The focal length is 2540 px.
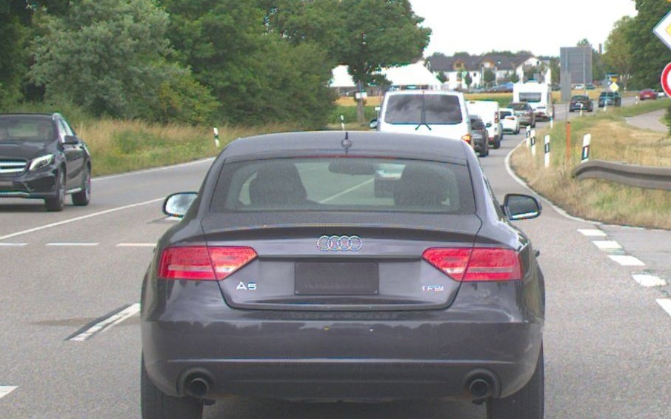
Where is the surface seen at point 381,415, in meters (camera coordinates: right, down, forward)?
(0.20, 0.86, 10.76)

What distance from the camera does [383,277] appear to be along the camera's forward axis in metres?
10.5

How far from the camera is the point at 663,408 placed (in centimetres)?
1293

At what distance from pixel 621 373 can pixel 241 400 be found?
4.66 m

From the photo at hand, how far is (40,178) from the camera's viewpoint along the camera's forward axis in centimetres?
3900

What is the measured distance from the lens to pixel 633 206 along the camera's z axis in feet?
115

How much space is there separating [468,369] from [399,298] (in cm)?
41

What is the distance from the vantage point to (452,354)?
10.4 m

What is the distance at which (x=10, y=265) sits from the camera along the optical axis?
978 inches

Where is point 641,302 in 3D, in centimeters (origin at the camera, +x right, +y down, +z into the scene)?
(241, 73, 1992)

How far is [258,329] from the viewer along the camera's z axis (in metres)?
10.5

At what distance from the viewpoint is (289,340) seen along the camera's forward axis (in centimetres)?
1039

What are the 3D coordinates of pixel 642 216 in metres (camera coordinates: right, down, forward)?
(4.09, 0.10, 33.73)

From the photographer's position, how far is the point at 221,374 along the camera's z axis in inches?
413
